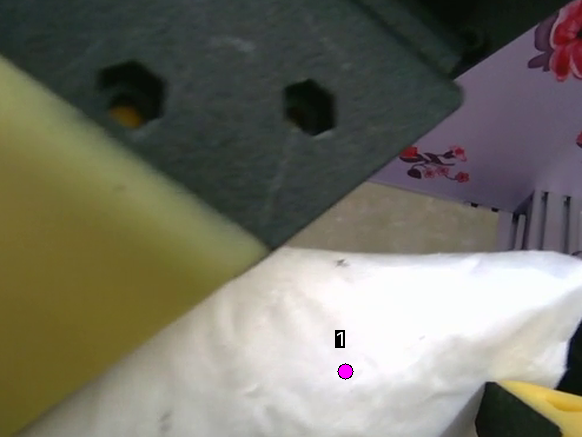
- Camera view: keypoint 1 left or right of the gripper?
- right
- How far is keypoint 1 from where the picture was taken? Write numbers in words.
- seven centimetres
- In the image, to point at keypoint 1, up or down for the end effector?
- up
